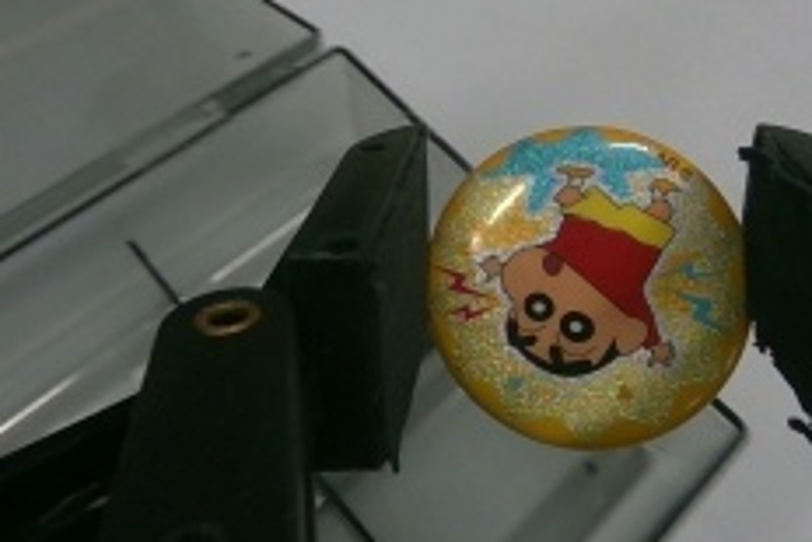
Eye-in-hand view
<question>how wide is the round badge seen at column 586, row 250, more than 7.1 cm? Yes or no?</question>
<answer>no</answer>
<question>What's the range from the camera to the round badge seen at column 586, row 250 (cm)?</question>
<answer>about 8.9 cm</answer>
